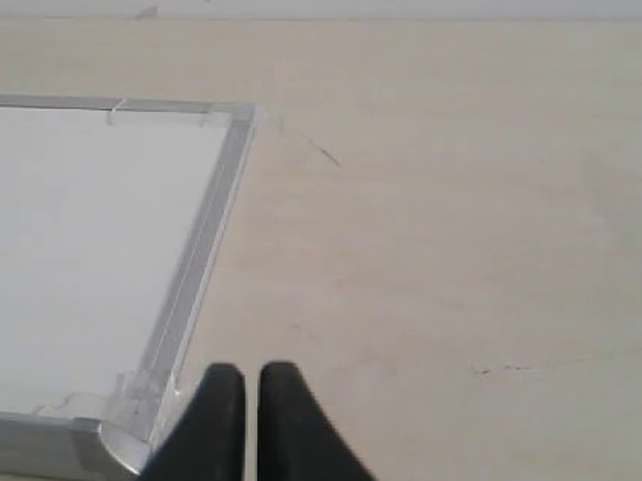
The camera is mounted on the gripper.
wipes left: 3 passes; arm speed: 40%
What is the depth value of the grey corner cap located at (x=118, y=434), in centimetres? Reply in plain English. The distance from the camera to the grey corner cap located at (x=118, y=434) comes out to 29.4 cm.
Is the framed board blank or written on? Blank
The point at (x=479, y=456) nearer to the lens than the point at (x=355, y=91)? Yes.
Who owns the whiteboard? I can't tell who owns it from the photo.
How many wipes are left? 3 passes
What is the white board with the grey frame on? It is on a pale beige surface.
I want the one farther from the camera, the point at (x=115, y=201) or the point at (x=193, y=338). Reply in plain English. Out of the point at (x=115, y=201) and the point at (x=193, y=338), the one further from the camera is the point at (x=115, y=201).
